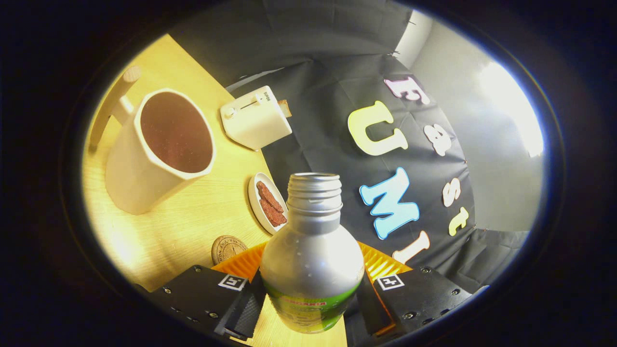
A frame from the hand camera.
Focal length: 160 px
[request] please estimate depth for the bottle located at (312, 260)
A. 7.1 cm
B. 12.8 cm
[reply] A. 7.1 cm
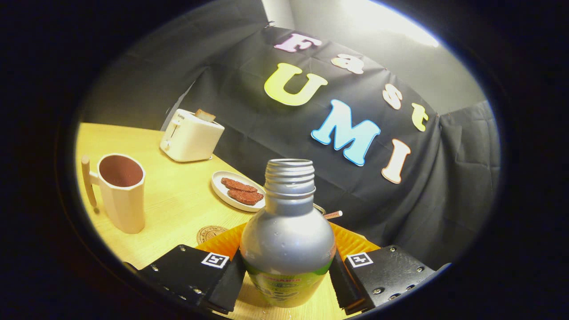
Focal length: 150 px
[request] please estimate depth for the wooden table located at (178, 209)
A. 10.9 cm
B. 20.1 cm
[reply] B. 20.1 cm
